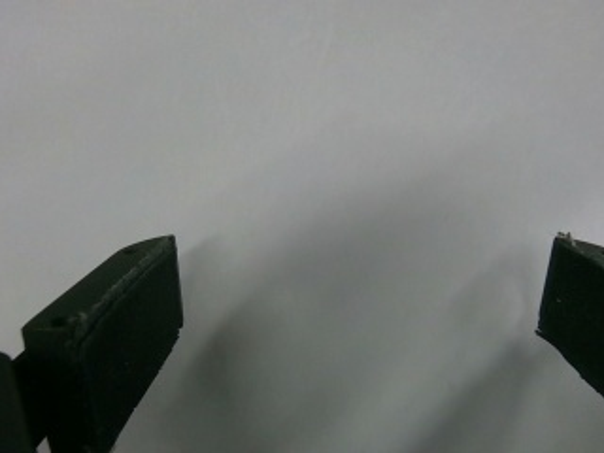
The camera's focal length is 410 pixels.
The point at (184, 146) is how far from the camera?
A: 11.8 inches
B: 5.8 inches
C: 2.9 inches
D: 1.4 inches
B
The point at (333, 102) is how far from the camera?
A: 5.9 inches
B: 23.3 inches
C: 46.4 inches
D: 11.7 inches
A
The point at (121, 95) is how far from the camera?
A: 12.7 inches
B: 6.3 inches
B
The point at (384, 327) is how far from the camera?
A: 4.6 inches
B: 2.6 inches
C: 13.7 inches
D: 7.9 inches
A
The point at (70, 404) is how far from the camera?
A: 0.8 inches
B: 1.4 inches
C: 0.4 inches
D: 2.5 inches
D
